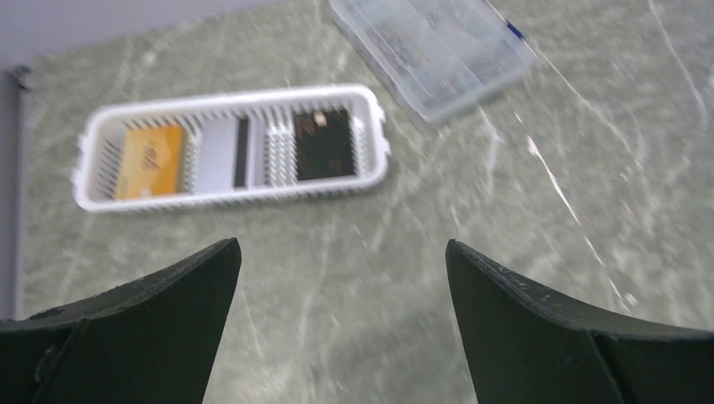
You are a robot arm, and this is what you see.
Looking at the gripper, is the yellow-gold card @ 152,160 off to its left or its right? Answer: Left.
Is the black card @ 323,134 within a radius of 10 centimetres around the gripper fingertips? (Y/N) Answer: N.
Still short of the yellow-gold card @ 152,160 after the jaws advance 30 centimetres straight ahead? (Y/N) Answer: N.
